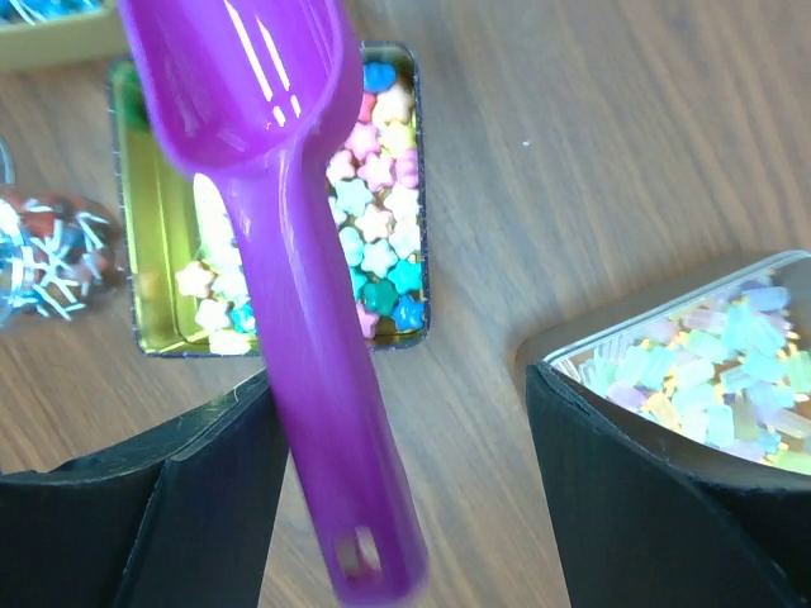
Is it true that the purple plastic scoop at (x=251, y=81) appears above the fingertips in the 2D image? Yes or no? Yes.
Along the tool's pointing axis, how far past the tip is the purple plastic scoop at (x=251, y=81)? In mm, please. 42 mm.
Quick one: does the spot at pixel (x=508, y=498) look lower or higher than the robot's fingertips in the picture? Lower.
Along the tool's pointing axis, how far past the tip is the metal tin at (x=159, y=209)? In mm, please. 172 mm.
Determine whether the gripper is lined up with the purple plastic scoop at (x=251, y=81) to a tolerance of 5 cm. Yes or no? No.
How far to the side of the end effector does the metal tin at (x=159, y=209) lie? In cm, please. 16.4 cm left.
